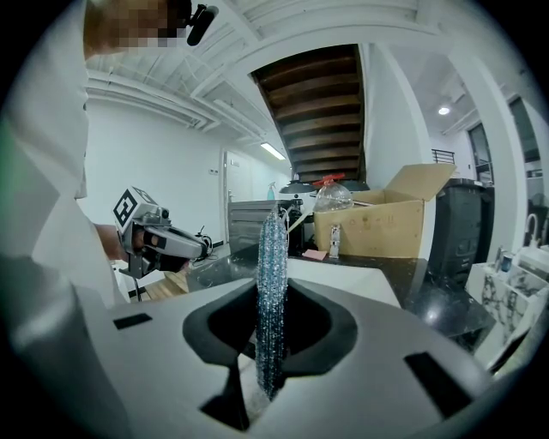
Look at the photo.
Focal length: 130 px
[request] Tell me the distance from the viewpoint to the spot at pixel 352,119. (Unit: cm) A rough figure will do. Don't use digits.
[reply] One hundred thirty-nine centimetres.
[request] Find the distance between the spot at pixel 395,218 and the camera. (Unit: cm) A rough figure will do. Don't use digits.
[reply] Forty-seven centimetres.
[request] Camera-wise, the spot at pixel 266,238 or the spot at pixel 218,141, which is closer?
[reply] The spot at pixel 266,238.
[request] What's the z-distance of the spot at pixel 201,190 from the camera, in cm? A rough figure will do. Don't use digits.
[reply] Two hundred twelve centimetres.
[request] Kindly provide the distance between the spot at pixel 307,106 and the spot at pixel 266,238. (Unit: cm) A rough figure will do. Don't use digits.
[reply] Two hundred six centimetres.
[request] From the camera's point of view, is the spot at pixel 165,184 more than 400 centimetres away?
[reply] No.
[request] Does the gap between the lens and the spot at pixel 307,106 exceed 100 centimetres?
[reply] Yes.
